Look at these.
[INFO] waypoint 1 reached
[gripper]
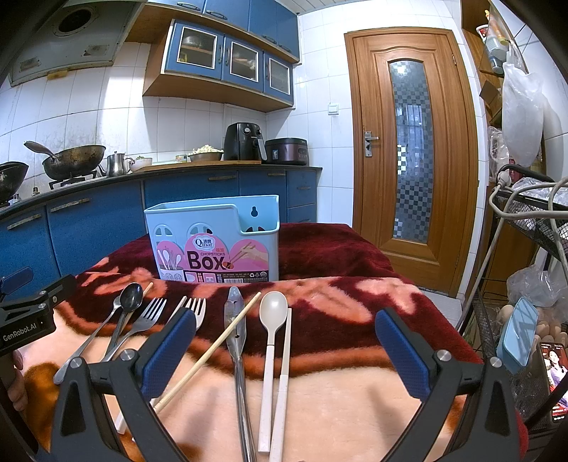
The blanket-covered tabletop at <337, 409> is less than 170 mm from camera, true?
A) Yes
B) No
A) Yes
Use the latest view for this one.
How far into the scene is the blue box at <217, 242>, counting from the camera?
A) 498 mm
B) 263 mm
B) 263 mm
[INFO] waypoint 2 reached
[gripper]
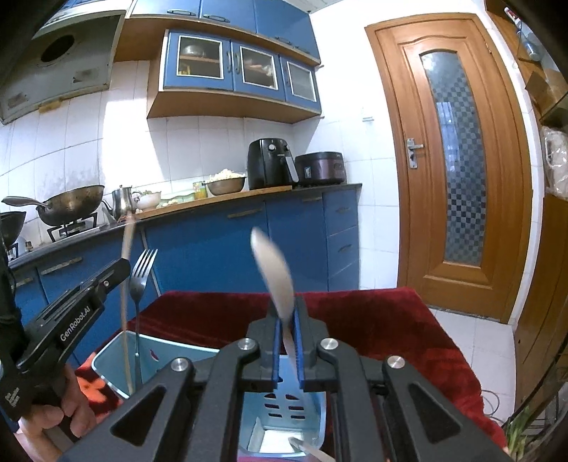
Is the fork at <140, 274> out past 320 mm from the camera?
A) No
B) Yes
A) No
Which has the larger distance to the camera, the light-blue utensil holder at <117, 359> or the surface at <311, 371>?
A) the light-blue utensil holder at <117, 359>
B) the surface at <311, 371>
A) the light-blue utensil holder at <117, 359>
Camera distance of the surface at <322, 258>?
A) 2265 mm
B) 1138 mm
B) 1138 mm
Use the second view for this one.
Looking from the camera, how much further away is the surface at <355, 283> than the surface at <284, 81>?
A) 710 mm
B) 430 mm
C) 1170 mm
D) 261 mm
B) 430 mm
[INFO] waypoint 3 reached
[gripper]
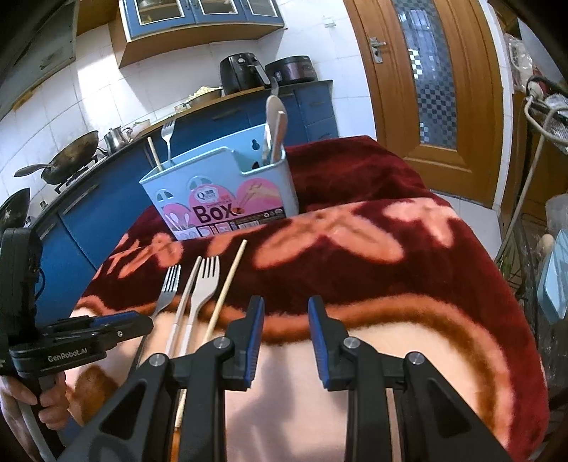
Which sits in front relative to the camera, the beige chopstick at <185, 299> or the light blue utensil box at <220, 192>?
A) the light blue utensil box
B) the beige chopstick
B) the beige chopstick
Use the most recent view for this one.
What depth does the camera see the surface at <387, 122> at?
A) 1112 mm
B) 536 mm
A) 1112 mm
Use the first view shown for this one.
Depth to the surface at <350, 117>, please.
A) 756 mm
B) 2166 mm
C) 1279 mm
C) 1279 mm
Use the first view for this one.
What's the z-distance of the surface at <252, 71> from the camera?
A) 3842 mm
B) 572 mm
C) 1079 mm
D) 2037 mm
C) 1079 mm
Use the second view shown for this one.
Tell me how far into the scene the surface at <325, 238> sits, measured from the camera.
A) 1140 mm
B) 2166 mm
A) 1140 mm
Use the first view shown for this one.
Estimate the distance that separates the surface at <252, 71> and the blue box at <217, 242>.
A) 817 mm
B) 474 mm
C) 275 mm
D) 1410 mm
D) 1410 mm
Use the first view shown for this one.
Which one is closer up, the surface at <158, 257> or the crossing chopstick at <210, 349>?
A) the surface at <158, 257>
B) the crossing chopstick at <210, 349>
B) the crossing chopstick at <210, 349>
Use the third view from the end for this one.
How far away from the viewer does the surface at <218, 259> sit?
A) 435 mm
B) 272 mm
B) 272 mm
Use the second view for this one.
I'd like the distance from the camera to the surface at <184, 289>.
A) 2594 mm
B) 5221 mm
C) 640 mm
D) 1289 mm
C) 640 mm
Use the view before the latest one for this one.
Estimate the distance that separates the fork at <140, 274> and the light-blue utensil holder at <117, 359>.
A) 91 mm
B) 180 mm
A) 91 mm
